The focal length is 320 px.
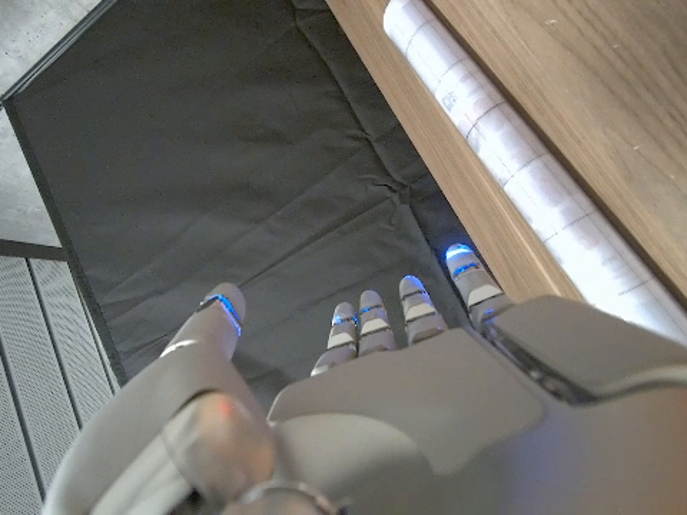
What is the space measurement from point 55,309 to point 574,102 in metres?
1.84

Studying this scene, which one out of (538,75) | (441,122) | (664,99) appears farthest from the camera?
(441,122)

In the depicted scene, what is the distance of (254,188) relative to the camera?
663 millimetres

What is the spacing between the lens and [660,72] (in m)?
0.17

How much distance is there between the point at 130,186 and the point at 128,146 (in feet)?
0.29

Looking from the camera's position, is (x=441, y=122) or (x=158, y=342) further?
(x=158, y=342)

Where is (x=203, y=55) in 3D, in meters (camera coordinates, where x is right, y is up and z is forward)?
(-0.315, 0.414, 0.694)

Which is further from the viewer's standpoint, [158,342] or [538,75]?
[158,342]

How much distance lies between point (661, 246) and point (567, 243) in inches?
1.75

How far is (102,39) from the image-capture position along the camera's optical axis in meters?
0.75

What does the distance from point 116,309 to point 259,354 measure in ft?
1.27

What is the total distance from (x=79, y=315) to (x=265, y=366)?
1.33 m

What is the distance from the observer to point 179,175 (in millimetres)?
692

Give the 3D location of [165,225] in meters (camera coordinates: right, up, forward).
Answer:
(-0.415, 0.068, 0.693)

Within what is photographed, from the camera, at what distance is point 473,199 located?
1.512ft

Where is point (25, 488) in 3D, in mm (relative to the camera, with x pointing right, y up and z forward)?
(-1051, -702, 892)

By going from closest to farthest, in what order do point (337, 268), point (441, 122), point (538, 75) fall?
point (538, 75)
point (441, 122)
point (337, 268)

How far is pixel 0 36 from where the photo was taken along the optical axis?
74.2cm

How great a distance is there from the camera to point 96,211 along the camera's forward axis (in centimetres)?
72.6

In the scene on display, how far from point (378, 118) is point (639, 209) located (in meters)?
0.48

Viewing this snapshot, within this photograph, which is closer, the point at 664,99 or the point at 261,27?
the point at 664,99

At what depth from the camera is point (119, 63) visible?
73.3cm

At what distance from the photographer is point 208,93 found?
68.8 cm
